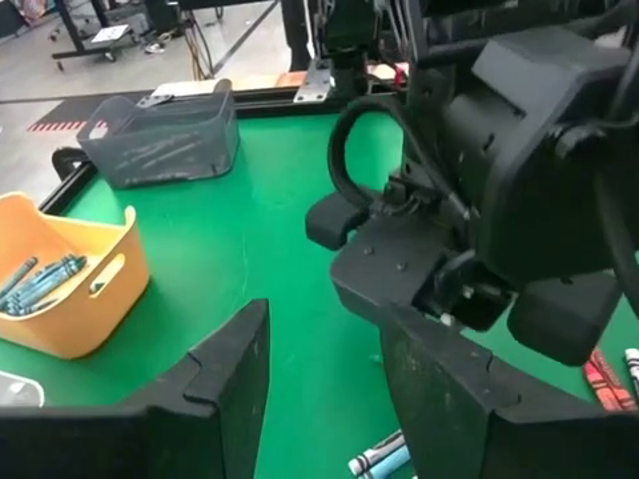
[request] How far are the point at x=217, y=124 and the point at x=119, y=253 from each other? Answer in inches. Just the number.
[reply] 9.0
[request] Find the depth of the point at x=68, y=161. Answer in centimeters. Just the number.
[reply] 62.0
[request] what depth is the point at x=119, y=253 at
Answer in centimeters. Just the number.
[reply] 37.3
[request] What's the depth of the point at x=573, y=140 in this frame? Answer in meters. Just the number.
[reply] 0.128
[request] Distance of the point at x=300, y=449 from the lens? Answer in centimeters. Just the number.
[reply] 29.2
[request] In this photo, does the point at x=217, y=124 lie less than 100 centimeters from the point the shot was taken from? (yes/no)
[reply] Yes
